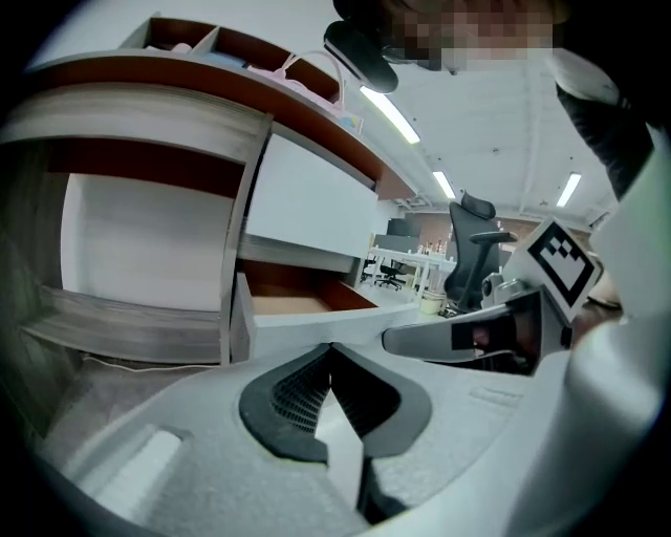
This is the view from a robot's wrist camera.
Distance of the point at (303, 261) from the lens? (in centimeters) 23.3
What distance is the point at (370, 266) from the camera at? (in centimeters) 352.5
quick q: the point at (466, 269) under 190 cm from the cam? Reply YES or NO. YES
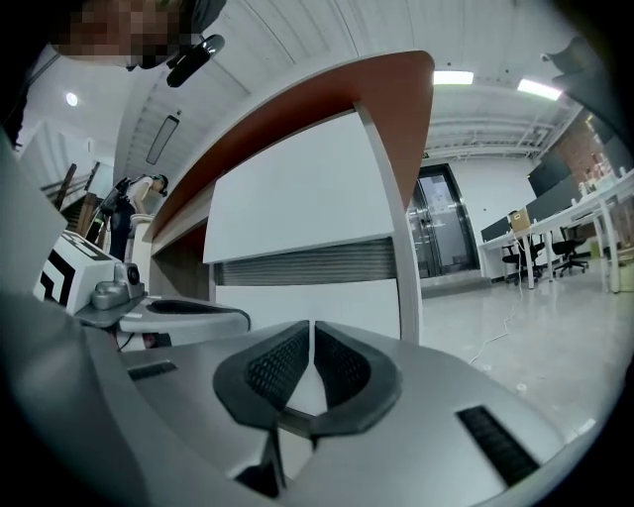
Distance of the point at (213, 206) from the lens? (in centimeters) 16.9
What distance is the point at (420, 220) from the camera at? (in centimeters) 266.8
quick q: the point at (326, 344) under 4 cm from the cam? Reply YES or NO. NO
